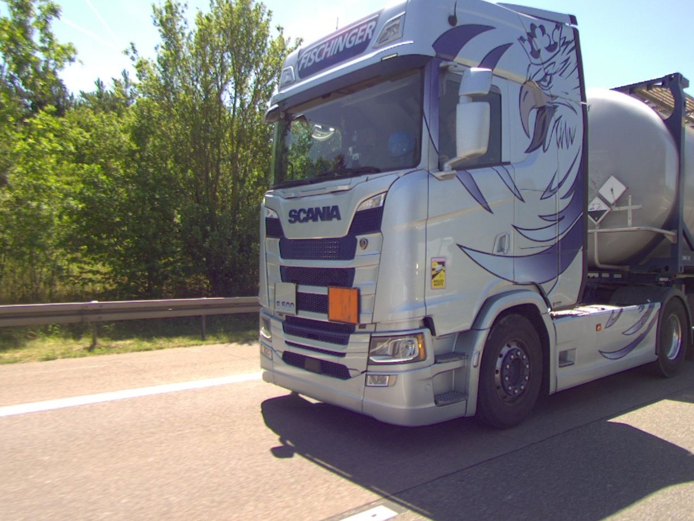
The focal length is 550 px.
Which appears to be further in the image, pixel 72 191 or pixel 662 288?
pixel 72 191

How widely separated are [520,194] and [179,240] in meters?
10.0

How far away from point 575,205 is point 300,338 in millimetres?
3205

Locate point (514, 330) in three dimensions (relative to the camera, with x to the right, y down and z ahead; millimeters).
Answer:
(1512, 613, 4948)

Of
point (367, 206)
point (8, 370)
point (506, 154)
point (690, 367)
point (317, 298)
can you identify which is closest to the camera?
point (506, 154)

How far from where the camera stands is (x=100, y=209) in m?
12.4

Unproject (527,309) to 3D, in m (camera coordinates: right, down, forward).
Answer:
(1.92, 0.50, 5.83)

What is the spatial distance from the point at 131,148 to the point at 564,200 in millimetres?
10889

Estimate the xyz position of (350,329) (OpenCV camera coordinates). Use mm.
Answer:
(33, 657, 5397)

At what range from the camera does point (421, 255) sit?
4.57 meters

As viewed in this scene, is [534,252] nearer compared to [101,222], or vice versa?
[534,252]

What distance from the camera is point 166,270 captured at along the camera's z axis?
1300 centimetres

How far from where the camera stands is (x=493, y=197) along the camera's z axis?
4.73 m

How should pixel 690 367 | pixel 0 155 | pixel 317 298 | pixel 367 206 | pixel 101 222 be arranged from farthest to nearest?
pixel 101 222, pixel 0 155, pixel 690 367, pixel 317 298, pixel 367 206

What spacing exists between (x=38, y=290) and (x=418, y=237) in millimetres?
10903

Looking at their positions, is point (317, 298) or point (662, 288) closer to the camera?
point (317, 298)

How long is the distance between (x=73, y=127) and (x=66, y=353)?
7204 mm

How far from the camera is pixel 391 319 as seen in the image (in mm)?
4927

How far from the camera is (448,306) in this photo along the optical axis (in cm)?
450

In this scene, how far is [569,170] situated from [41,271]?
41.2 ft

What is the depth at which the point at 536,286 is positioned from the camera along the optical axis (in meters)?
5.19

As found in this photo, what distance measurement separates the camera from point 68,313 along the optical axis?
347 inches

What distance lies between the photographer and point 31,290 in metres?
12.6
